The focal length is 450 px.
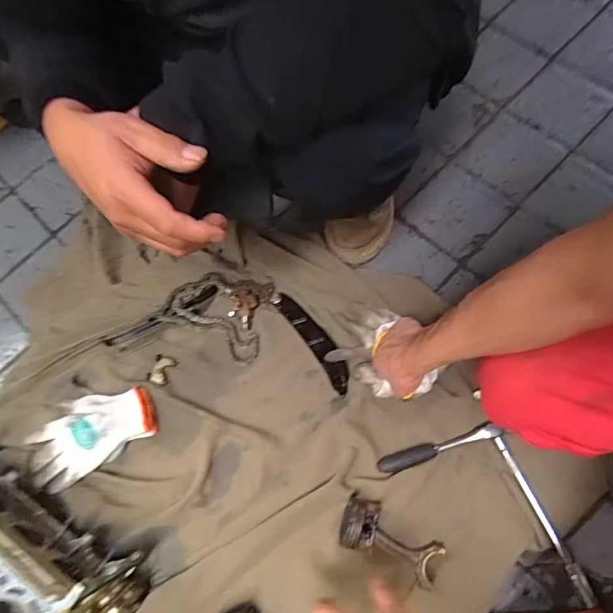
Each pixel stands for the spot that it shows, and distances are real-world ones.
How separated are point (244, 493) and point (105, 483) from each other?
0.705ft

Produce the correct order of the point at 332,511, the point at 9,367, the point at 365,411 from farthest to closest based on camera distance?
the point at 9,367
the point at 365,411
the point at 332,511

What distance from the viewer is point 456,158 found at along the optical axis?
842mm

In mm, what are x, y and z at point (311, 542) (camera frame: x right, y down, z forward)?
(8, 341, 604)

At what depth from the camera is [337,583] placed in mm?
581

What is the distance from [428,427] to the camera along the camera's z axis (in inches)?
26.31

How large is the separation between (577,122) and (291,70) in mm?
645

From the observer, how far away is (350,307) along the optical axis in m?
0.747

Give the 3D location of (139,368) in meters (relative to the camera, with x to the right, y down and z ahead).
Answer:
(-0.283, 0.109, 0.757)

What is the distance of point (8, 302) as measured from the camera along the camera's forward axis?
826 mm

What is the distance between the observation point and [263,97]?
39.1 centimetres

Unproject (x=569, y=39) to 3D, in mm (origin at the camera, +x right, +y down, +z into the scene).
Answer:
(459, -453, 869)

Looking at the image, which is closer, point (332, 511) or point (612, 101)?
point (332, 511)

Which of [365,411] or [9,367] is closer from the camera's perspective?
[365,411]

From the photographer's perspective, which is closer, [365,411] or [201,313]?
[365,411]

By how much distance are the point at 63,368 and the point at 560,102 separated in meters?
0.955

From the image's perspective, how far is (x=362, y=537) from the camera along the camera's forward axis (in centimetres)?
56.4

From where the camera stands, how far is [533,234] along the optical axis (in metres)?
0.763

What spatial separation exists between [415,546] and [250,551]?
237mm

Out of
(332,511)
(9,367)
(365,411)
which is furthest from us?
(9,367)

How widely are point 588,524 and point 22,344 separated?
936 millimetres

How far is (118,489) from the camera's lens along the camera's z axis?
0.656 metres

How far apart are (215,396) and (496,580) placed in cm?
49.5
